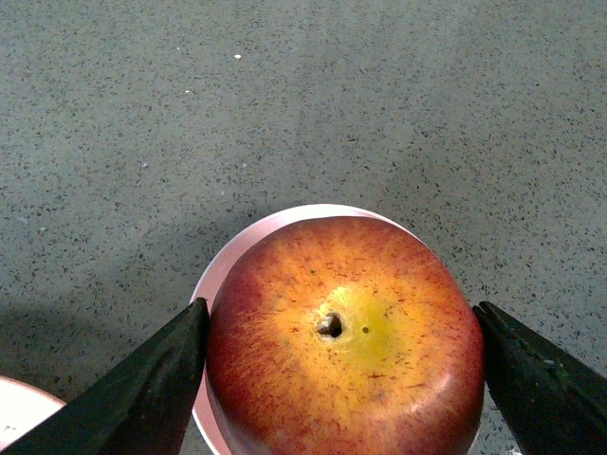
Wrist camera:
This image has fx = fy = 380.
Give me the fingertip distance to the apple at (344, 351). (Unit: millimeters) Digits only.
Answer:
23
